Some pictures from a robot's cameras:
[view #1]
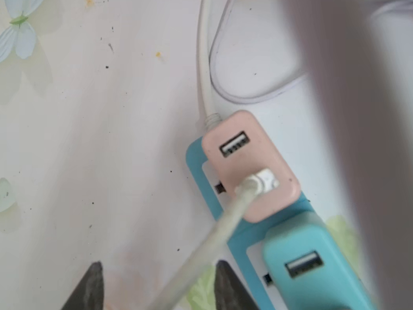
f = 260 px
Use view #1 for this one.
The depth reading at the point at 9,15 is 271mm.
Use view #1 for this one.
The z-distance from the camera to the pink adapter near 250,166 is 116mm.
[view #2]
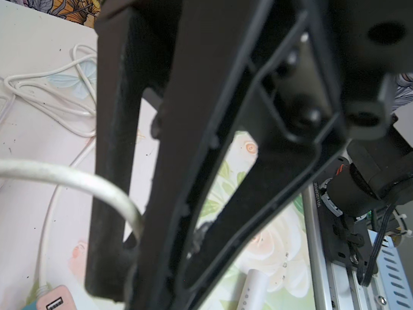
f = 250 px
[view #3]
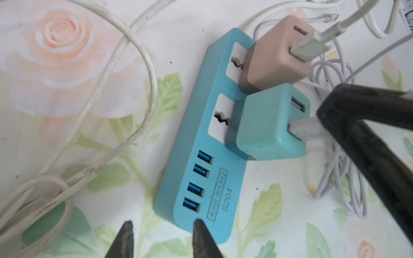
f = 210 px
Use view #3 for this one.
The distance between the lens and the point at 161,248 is 161mm.
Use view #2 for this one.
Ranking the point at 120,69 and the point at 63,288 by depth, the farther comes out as the point at 63,288.
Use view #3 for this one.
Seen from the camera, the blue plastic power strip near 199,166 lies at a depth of 156mm.
